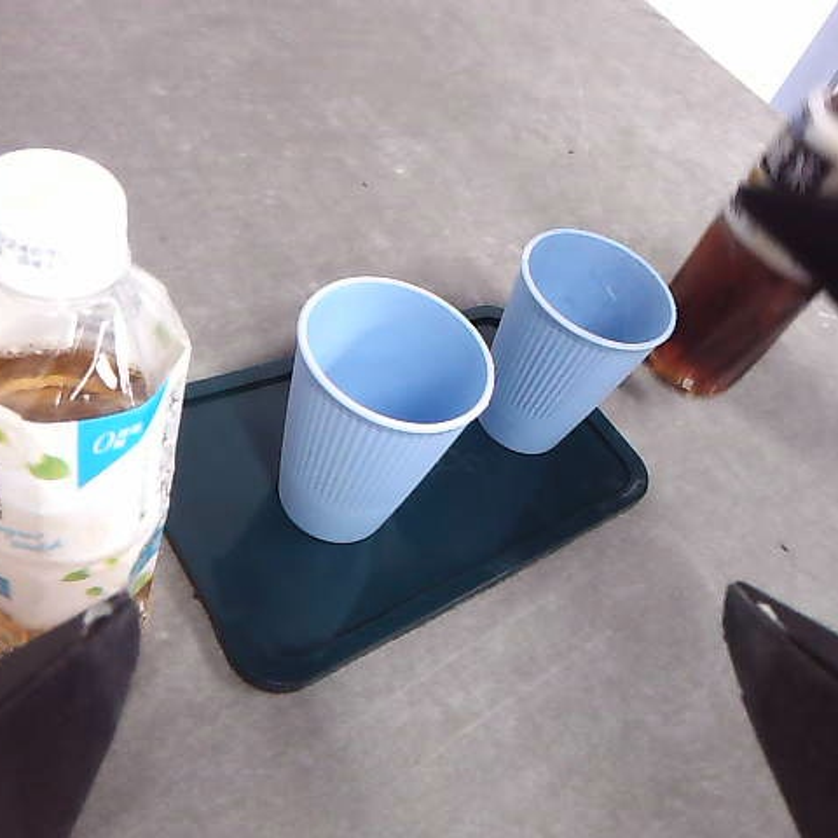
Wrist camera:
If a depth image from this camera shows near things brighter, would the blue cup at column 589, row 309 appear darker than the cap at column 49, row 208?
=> yes
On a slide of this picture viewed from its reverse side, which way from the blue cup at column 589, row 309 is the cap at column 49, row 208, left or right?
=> right
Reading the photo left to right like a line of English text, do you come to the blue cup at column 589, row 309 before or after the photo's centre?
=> after
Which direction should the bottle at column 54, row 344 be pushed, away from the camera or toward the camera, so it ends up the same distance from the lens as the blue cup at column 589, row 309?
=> away from the camera
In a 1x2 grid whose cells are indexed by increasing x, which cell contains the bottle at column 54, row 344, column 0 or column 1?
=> column 0
